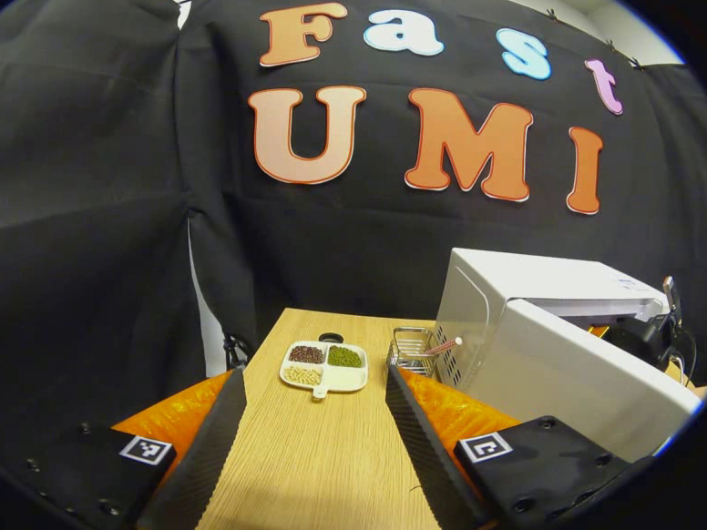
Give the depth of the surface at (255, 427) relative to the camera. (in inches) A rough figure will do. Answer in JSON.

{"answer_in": 14}

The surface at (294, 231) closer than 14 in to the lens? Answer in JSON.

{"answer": false}

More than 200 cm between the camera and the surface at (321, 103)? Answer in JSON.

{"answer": false}

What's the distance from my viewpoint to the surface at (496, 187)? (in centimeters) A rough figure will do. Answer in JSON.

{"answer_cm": 71}

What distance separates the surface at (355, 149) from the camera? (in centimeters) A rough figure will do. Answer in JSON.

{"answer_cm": 71}

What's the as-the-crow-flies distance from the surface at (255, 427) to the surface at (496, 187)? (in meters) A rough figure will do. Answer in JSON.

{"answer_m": 0.83}

